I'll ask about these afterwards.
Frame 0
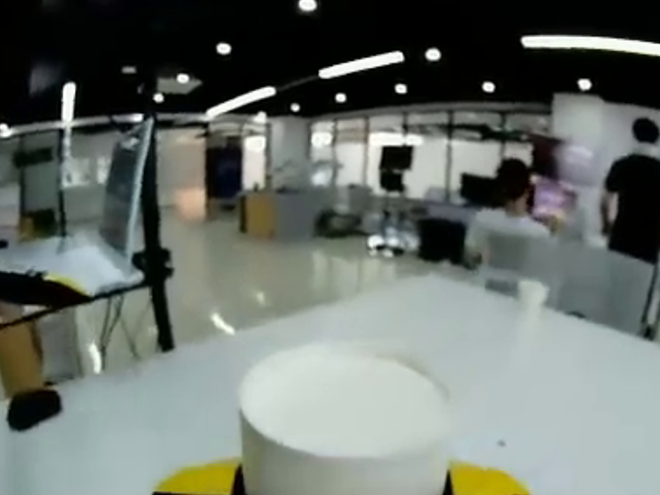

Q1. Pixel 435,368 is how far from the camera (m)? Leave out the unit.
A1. 0.57

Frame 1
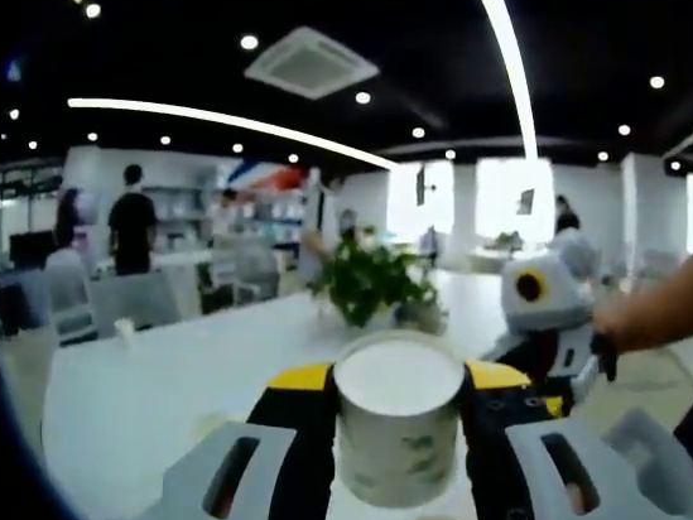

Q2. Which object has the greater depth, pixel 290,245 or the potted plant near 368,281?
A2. pixel 290,245

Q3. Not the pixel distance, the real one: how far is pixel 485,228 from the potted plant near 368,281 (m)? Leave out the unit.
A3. 5.14

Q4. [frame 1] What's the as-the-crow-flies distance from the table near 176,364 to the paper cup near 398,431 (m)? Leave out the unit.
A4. 0.77

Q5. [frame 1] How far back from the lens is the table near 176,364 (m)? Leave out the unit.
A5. 0.61

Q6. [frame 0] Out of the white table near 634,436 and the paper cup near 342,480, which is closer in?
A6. paper cup

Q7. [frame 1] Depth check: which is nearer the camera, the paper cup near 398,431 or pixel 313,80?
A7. paper cup near 398,431

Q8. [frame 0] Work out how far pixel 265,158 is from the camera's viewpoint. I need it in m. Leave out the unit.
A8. 6.20

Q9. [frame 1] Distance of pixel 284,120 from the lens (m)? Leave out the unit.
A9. 4.14

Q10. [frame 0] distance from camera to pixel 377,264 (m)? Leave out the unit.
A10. 4.61

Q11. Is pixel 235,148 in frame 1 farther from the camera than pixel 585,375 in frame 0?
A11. Yes

